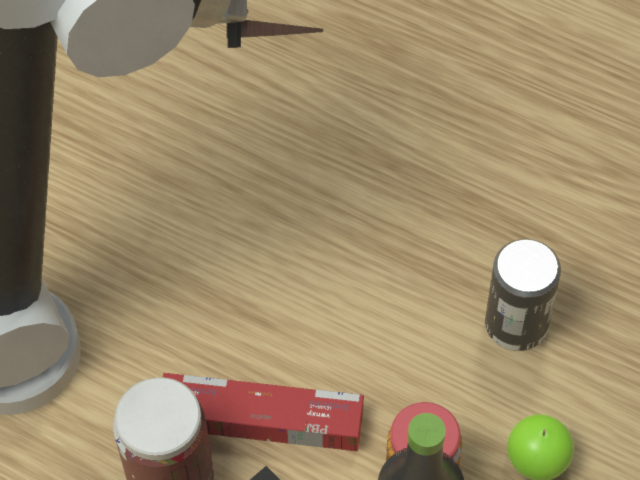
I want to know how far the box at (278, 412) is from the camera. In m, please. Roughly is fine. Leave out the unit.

1.7

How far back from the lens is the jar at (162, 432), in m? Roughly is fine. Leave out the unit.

1.5

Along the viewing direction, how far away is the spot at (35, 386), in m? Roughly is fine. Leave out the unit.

1.7

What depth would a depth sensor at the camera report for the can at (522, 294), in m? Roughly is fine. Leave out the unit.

1.6

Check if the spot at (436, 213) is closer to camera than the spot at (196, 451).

no

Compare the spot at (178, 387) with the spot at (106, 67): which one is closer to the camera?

spot at (106, 67)

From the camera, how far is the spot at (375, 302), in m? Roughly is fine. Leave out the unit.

1.8

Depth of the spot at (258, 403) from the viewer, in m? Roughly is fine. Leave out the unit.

1.7

